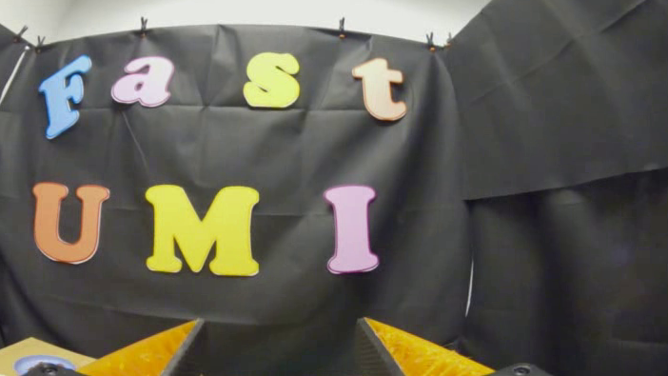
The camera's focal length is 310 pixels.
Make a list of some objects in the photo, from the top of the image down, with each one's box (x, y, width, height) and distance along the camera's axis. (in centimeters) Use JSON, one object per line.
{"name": "yellow letter", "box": [244, 52, 56, 57], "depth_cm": 103.8}
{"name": "blue letter", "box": [39, 55, 52, 84], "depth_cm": 92.0}
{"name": "pink letter", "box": [111, 56, 63, 52], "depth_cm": 98.8}
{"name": "orange letter", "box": [352, 58, 54, 63], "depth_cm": 106.7}
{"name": "orange letter", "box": [32, 182, 77, 82], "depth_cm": 83.5}
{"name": "yellow letter", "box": [146, 185, 113, 92], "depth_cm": 92.9}
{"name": "pink letter", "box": [324, 186, 55, 88], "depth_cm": 94.1}

